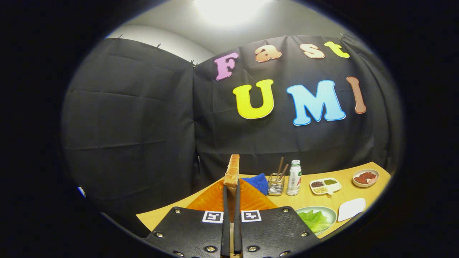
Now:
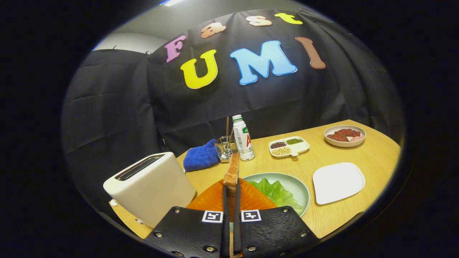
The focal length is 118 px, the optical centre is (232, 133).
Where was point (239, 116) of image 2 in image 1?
[298, 161]
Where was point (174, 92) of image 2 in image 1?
[223, 115]
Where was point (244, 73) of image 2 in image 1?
[299, 114]
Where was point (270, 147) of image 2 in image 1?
[311, 185]
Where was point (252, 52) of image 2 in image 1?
[308, 91]
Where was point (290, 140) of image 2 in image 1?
[326, 180]
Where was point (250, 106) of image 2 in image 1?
[299, 148]
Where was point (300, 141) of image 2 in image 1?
[334, 182]
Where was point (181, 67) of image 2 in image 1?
[234, 91]
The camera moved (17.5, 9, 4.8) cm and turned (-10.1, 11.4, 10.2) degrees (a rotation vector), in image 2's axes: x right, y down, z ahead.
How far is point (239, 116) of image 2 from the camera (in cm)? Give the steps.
Same point in image 1: (298, 161)
Lens distortion: too large to triangulate
Depth by eye ≈ 45.4 cm
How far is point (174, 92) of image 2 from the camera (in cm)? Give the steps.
Same point in image 1: (223, 115)
Lens distortion: too large to triangulate
Depth by eye ≈ 81.6 cm
